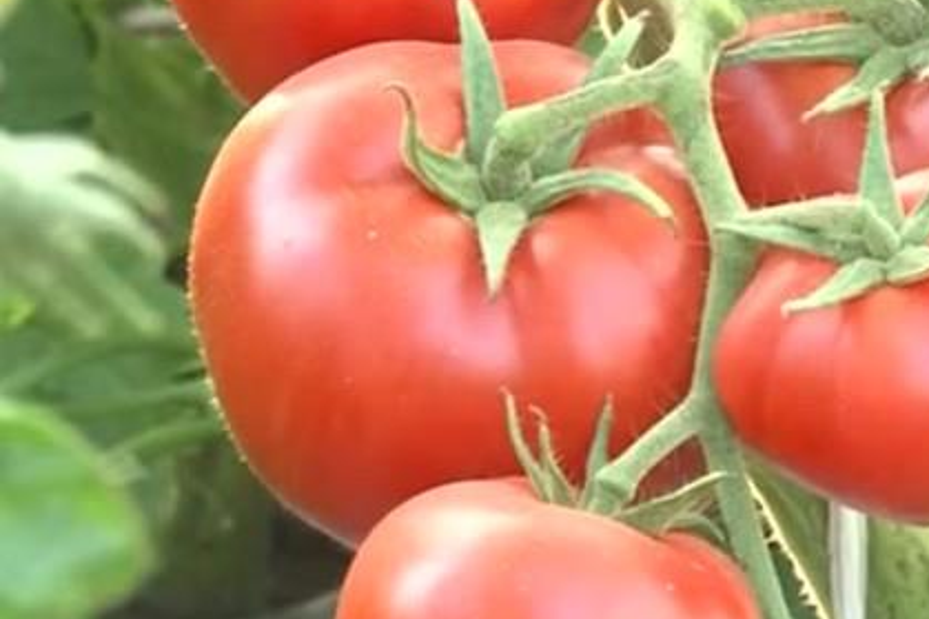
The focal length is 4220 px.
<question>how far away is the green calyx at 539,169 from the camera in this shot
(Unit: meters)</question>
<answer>About 0.593 meters.</answer>
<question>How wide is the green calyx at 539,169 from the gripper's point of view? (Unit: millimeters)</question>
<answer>42 millimeters, roughly.</answer>
